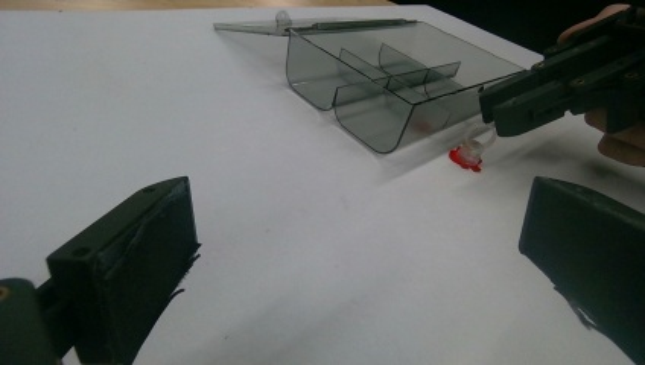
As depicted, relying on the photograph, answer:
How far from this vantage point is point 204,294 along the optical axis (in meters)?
0.133

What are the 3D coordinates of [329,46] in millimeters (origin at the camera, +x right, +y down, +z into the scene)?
(6, -119, 288)

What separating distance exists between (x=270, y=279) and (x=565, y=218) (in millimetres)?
111

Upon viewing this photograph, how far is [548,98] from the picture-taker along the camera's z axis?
20.3 centimetres

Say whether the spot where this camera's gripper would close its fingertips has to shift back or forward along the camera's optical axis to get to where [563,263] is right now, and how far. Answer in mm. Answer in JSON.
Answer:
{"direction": "back", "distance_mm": 42}

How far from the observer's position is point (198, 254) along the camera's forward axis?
0.145 m

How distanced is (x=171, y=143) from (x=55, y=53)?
14.1 cm

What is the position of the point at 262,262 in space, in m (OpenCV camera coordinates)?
(-0.027, 0.036, 0.150)

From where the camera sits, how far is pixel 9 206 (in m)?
0.145

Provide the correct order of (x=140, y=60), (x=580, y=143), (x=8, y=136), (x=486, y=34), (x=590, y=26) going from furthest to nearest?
(x=486, y=34) > (x=580, y=143) > (x=140, y=60) > (x=590, y=26) > (x=8, y=136)

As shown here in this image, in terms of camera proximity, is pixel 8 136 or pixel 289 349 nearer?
pixel 289 349

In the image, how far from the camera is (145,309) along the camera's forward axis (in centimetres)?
6.8

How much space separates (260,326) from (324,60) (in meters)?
0.179

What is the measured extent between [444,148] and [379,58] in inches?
5.45

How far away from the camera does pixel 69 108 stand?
20.2cm

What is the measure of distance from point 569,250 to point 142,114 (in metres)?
0.228

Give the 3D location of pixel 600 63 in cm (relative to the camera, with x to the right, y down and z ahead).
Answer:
(18.3, -7.9, 21.6)

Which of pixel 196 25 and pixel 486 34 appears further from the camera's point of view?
pixel 486 34

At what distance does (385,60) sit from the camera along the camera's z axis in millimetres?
337

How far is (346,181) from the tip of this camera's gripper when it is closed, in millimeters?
91

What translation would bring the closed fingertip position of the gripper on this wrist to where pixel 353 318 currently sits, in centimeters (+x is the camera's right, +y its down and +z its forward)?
(0.3, 5.5, 2.7)

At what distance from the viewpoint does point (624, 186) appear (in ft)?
0.873

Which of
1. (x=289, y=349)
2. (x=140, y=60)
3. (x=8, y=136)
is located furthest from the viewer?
(x=140, y=60)

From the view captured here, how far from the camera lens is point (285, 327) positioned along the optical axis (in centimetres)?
13.0

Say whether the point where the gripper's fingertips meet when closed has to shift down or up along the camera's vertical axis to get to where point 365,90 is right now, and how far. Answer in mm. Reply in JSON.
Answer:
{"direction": "up", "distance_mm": 62}

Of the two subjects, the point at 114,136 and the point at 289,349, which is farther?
the point at 114,136

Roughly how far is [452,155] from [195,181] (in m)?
0.180
